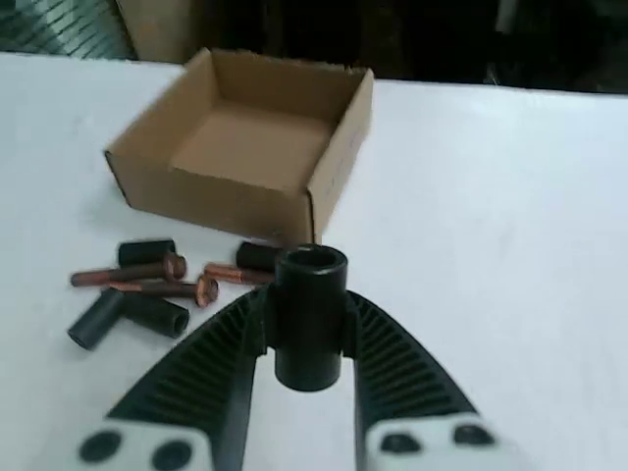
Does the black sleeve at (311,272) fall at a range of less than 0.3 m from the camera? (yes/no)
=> yes
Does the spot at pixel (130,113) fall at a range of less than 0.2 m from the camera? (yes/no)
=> no
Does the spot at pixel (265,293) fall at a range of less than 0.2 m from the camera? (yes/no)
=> yes
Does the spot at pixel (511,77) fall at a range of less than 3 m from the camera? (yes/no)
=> yes
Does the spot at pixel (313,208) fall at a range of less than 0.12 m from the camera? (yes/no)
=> no
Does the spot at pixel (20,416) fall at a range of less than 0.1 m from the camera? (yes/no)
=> no
